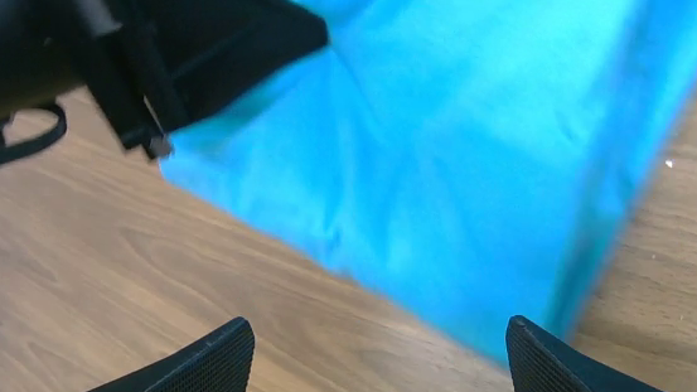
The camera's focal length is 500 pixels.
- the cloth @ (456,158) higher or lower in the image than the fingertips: higher
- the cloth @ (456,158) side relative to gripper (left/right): right
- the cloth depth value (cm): 21
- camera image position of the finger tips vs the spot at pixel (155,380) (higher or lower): higher
